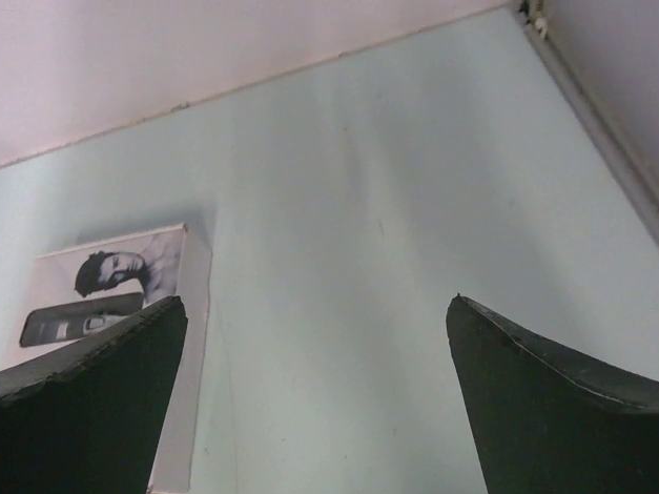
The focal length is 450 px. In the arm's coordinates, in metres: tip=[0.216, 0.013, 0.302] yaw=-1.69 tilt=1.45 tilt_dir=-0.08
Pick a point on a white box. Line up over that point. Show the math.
White box: pixel (107, 278)
Going straight down, the gripper lands at: (410, 448)
Error right in the picture ≈ -0.300 m
Error up in the picture ≈ 0.174 m
Picture right, in the arm's axes = (cos(yaw), sin(yaw)) = (cos(-1.69), sin(-1.69)) = (-0.119, -0.993)
Picture up, in the arm's axes = (-sin(yaw), cos(yaw)) = (0.993, -0.119)
Move = error right · picture right + error up · picture up = -0.300 · (-0.119, -0.993) + 0.174 · (0.993, -0.119) = (0.208, 0.277) m
Target = tip + move = (0.216, 0.013) + (0.208, 0.277) = (0.424, 0.290) m
Length of the move = √(0.208² + 0.277²) = 0.346 m
Lined up before the move (within 0.02 m)? 0.346 ≥ 0.02, so no
